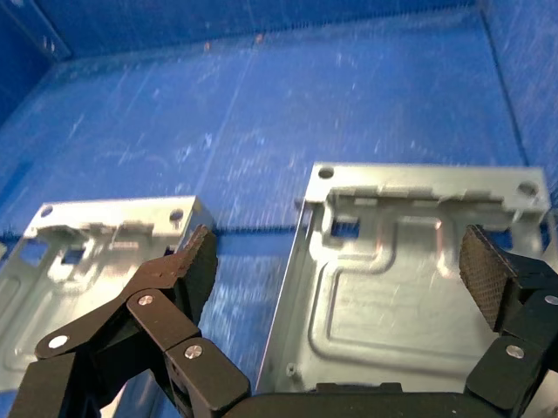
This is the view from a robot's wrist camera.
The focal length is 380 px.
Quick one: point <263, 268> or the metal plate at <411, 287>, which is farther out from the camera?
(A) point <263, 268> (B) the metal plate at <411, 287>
A

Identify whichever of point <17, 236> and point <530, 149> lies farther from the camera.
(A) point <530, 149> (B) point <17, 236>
B

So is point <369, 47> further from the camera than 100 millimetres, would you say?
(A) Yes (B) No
A

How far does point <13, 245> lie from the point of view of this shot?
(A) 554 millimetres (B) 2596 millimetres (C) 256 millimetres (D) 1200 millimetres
C

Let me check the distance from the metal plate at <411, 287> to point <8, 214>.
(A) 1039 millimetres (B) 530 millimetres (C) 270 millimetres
C

